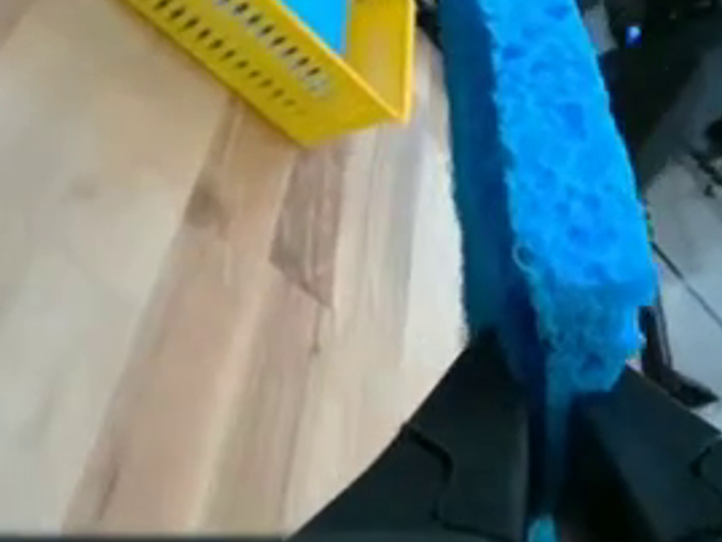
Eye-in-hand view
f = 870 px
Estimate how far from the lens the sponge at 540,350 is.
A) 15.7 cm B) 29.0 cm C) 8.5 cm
C
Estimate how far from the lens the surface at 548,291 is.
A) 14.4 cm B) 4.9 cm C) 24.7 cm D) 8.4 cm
D
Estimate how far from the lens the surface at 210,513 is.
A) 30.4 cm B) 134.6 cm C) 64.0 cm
A
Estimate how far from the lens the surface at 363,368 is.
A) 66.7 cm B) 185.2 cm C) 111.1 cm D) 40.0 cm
D
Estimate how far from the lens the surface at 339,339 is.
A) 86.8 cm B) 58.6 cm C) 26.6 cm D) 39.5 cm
D
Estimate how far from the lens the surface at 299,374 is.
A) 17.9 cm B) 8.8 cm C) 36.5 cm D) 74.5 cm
C
